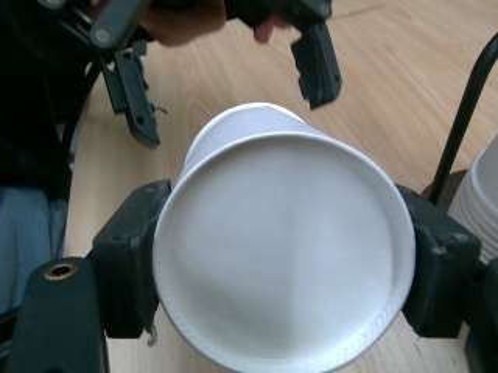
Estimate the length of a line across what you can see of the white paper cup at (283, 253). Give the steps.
True size: about 5.3 cm
Endpoints: (175, 191), (393, 318)
Size in the image = sqrt((393 - 175)^2 + (318 - 191)^2) = 252 px
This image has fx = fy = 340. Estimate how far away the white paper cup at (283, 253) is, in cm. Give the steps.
Depth = focal length * true size / size in the image = 340 * 5.3 / 252 = 7.2 cm
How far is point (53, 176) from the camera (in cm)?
33.6
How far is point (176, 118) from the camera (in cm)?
34.6
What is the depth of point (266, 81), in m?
0.363
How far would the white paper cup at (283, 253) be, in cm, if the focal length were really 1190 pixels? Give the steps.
Depth = focal length * true size / size in the image = 1190 * 5.3 / 252 = 25.0 cm
